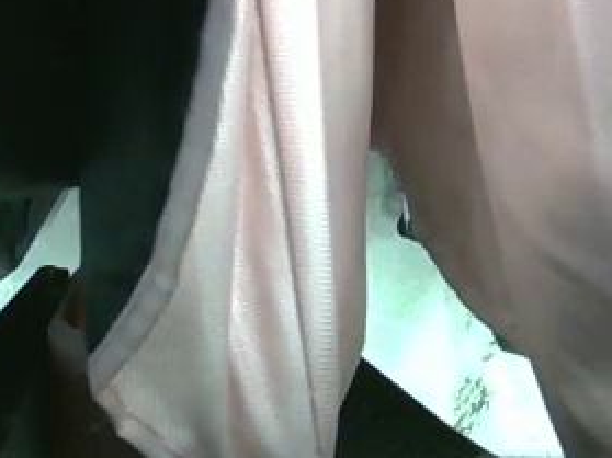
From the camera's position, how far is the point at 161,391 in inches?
3.24

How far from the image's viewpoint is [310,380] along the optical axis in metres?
0.082

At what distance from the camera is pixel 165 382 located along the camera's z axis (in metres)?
0.082

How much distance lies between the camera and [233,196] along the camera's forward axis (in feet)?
0.250

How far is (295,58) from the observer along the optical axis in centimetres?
7.4

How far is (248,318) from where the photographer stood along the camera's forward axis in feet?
0.261

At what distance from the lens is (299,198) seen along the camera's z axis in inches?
3.04

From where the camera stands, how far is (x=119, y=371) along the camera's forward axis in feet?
0.271

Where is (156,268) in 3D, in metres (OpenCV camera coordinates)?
(-0.013, 0.003, 0.079)

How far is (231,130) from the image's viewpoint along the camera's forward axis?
0.244 ft

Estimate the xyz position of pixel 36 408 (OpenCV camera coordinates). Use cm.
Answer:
(-2.8, 1.9, 9.7)
